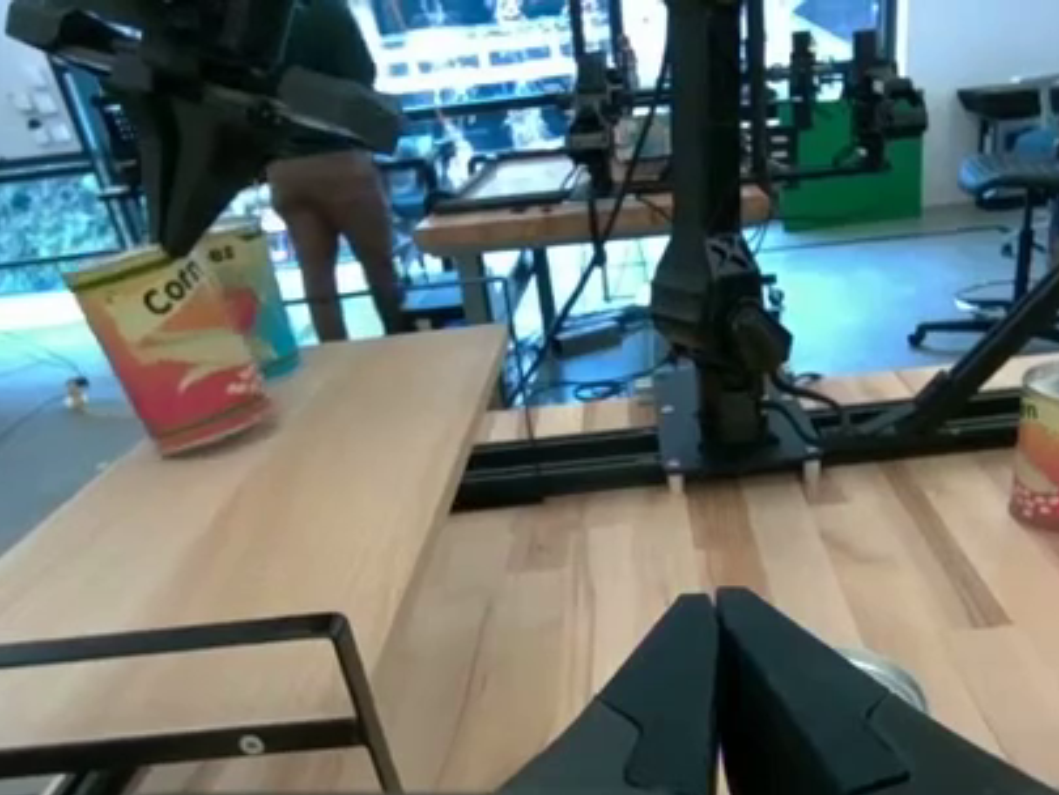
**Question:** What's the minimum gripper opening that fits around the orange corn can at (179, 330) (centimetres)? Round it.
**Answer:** 6 centimetres

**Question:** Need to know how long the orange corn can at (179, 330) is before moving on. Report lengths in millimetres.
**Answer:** 102 millimetres

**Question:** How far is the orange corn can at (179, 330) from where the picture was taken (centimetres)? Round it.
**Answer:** 42 centimetres

